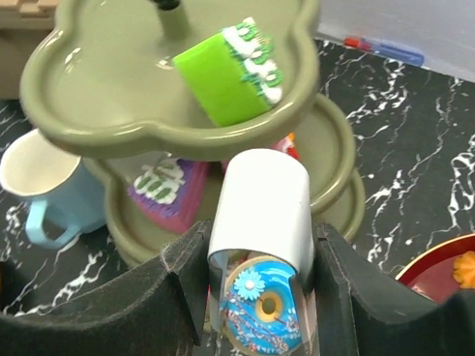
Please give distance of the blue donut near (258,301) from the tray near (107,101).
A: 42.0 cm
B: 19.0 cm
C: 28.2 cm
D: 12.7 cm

B

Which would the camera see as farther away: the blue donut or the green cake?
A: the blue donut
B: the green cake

B

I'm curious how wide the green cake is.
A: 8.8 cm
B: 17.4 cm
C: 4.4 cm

C

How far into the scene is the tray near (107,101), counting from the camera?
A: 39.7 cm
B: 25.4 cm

B

